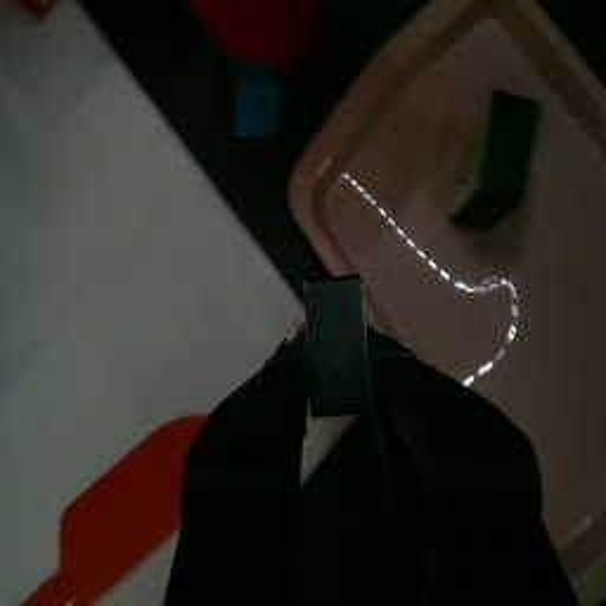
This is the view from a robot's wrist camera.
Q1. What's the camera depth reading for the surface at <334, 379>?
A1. 12 cm

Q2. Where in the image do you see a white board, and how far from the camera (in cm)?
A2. <119, 285>, 20 cm

